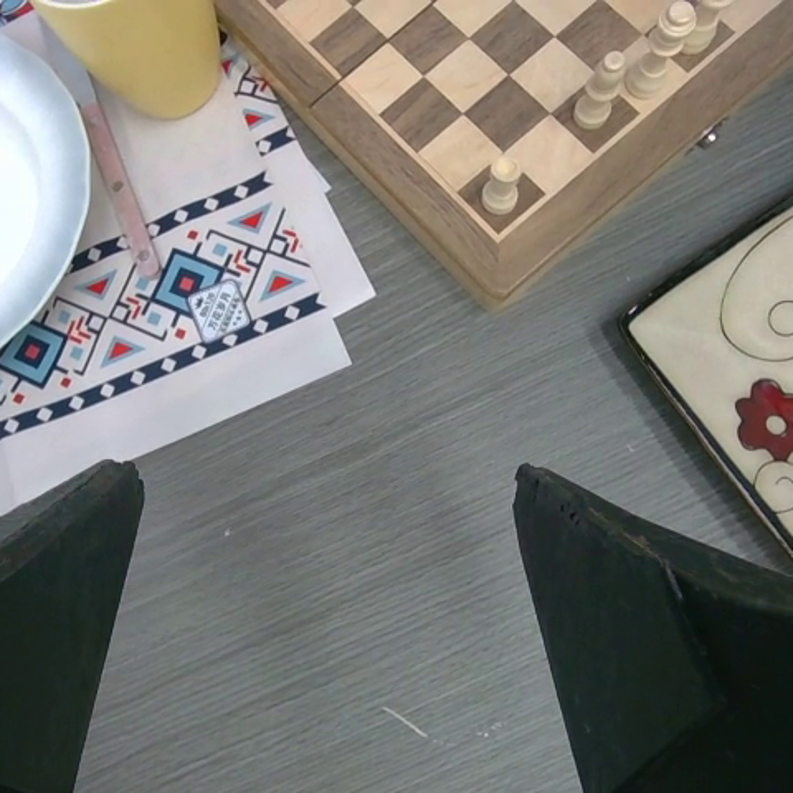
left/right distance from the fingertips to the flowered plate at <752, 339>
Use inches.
right by 7.8 inches
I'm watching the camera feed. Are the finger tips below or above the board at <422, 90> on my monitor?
below
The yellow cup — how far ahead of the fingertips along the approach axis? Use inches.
9.7 inches
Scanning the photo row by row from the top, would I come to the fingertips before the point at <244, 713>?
yes
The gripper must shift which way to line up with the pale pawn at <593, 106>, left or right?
right
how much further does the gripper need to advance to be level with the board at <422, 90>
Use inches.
9.9 inches
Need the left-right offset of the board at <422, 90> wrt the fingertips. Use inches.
right by 1.9 inches
